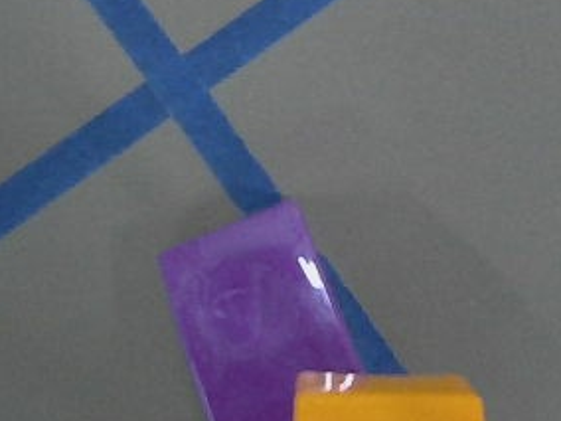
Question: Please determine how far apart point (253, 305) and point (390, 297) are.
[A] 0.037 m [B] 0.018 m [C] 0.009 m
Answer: [A] 0.037 m

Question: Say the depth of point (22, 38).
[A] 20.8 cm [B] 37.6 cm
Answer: [A] 20.8 cm

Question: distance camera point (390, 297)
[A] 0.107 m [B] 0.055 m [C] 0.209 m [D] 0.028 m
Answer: [C] 0.209 m

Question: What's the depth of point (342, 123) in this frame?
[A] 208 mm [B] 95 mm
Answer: [A] 208 mm

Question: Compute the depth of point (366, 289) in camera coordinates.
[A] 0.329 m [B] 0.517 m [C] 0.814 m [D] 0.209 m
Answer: [D] 0.209 m

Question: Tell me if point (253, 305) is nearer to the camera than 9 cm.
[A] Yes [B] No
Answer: [B] No

